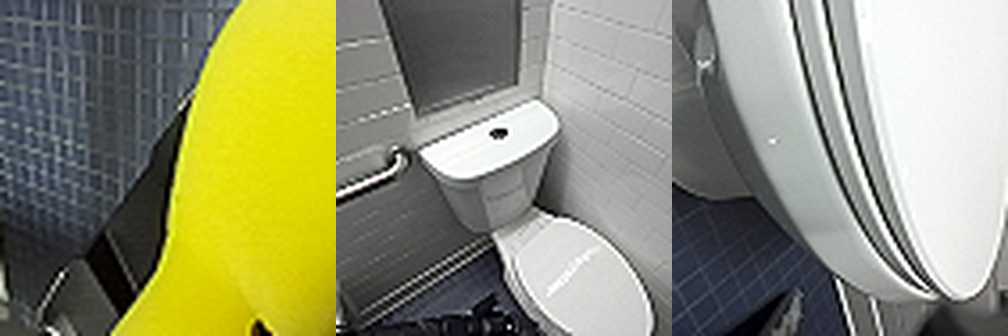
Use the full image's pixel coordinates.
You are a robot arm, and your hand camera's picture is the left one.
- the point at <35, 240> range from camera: 1.113 metres
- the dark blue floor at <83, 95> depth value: 0.822 metres
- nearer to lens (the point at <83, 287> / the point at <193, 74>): the point at <83, 287>
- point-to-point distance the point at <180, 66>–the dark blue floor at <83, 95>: 0.262 metres
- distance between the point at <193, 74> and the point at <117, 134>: 0.229 metres
